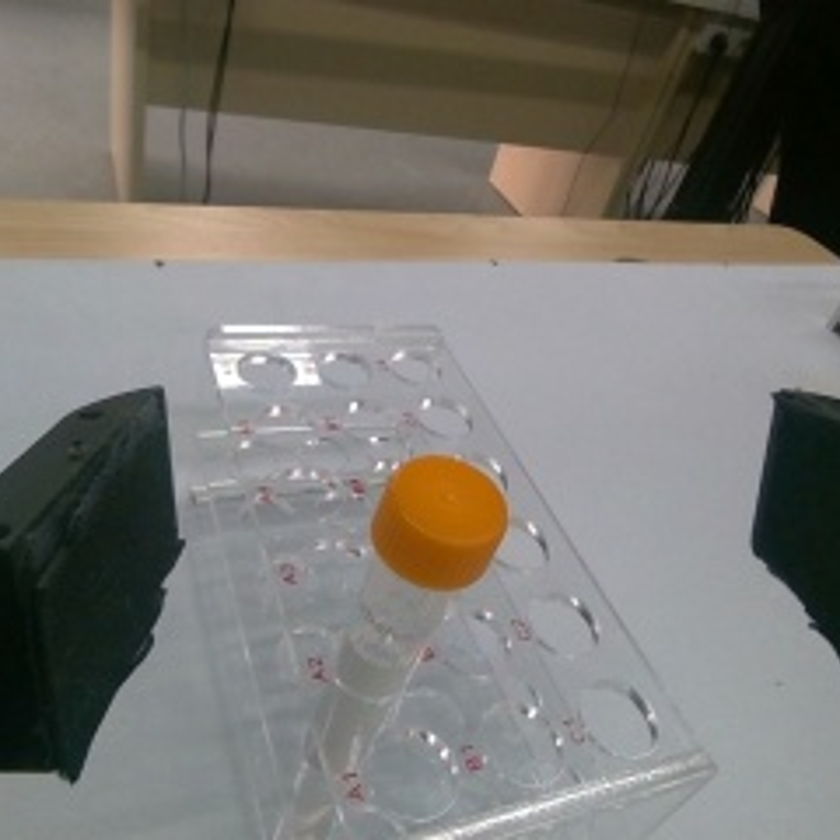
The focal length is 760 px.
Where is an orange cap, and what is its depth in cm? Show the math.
Pixel: (442, 509)
Opposite edges: (409, 582), (467, 466)
Span in pixels = √((467 − 409)² + (582 − 466)²) = 130 px
True span ≈ 2.2 cm
Distance from the camera = focal length × true span ÷ span in pixels = 760 × 2.2 ÷ 130 = 12.9 cm
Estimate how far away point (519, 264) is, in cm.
47.4
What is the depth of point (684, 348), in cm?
44.1
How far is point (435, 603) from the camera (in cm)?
12.9
